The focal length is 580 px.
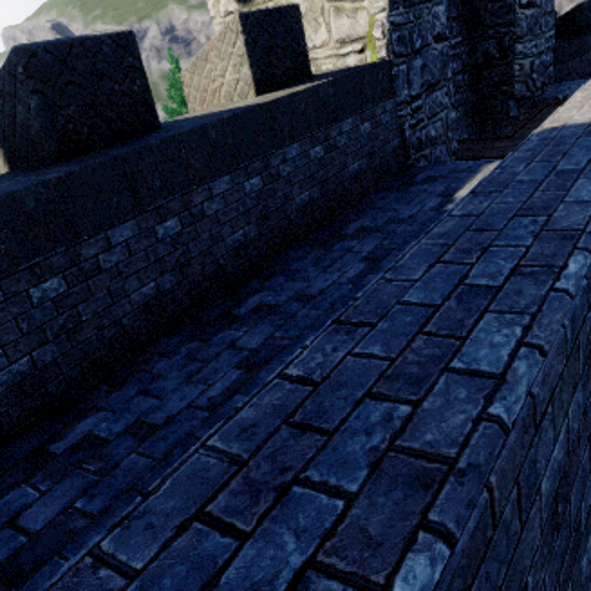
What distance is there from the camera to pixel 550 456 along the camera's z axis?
7.37ft

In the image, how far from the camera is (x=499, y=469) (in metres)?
1.70

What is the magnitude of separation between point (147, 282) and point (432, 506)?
13.3 feet

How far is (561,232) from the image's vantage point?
3.06 m

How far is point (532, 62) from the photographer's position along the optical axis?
48.6ft

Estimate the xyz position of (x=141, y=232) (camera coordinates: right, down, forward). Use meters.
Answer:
(-1.37, -0.56, 5.09)

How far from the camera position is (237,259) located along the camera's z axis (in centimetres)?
616

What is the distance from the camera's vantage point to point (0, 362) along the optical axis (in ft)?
13.6

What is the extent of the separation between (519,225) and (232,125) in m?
3.55

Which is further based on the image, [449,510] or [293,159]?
[293,159]

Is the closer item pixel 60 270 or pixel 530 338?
pixel 530 338

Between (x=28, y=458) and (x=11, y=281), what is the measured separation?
1275mm

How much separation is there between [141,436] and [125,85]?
3.46 m

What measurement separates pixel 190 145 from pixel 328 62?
4.75m

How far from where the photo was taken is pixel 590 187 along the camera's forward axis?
3.60m

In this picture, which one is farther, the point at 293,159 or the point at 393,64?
the point at 393,64

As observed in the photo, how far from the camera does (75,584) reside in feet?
5.08

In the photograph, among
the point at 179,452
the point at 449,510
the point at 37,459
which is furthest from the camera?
the point at 37,459

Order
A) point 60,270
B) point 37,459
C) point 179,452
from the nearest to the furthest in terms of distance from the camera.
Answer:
point 179,452, point 37,459, point 60,270

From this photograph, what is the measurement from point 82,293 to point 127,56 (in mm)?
2491

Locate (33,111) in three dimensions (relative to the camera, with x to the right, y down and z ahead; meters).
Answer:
(-2.25, -1.58, 4.88)

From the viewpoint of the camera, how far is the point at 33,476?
12.5 ft

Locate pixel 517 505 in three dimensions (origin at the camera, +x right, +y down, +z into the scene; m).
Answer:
(0.71, 0.68, 1.89)
